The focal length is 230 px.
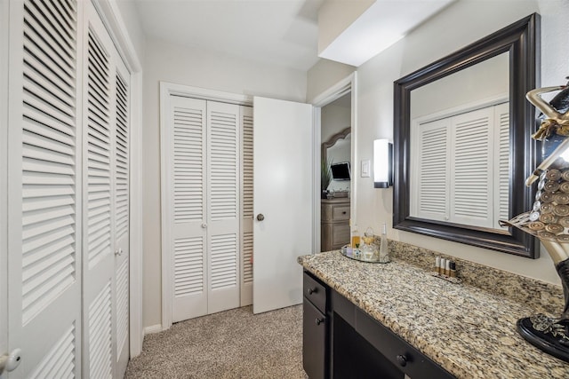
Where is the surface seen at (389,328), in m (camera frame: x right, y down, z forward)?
(0.36, 0.48, 0.81)

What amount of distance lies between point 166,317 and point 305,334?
133cm

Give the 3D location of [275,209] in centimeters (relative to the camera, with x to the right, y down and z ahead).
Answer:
(-9, 20, 234)

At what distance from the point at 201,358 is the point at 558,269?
6.59ft

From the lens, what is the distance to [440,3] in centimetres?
116

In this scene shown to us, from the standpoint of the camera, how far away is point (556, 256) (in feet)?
2.29

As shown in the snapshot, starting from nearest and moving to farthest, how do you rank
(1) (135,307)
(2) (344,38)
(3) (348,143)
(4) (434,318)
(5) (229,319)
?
(4) (434,318) → (2) (344,38) → (1) (135,307) → (5) (229,319) → (3) (348,143)

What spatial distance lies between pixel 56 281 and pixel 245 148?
6.10ft

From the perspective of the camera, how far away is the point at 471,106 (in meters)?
1.09

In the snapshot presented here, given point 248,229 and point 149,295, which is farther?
point 248,229

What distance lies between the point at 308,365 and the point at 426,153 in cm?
143

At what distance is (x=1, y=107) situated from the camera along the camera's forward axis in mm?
533

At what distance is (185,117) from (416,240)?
2112 mm

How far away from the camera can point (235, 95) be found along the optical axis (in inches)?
90.5

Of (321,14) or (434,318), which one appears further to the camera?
(321,14)

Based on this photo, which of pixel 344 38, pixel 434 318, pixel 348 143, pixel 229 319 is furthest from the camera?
pixel 348 143

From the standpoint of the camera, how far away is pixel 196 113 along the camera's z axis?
2217mm

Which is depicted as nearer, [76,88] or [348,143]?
[76,88]

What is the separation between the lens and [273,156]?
2.33 metres

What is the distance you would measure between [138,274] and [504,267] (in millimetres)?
2201

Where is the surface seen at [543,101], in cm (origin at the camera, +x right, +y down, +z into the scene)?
(80, -27, 72)

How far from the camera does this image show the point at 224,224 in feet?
7.69

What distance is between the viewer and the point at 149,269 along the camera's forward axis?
79.1 inches
